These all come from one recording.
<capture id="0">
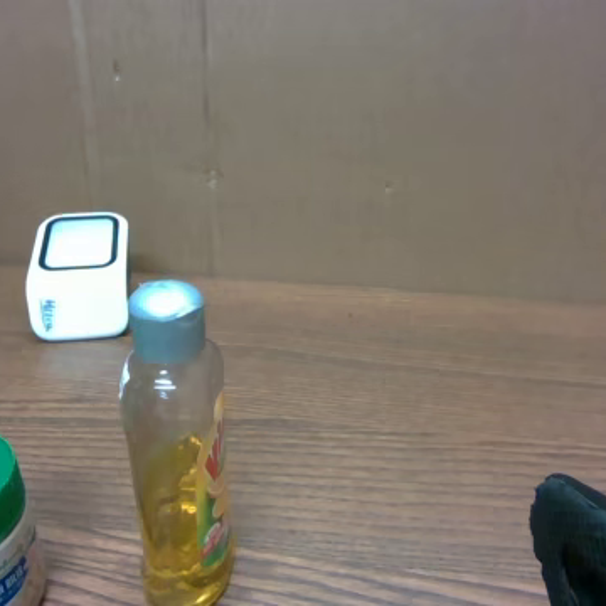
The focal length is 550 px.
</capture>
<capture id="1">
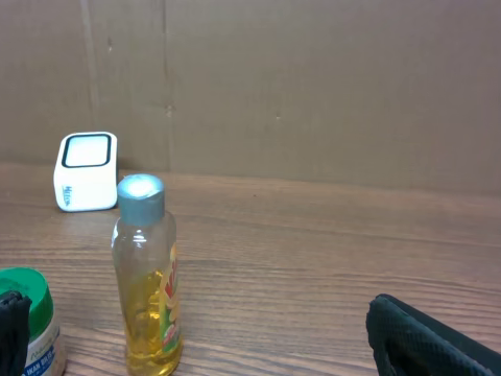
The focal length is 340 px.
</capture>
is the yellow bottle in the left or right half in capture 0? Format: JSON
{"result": "left"}

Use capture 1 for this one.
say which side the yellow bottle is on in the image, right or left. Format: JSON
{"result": "left"}

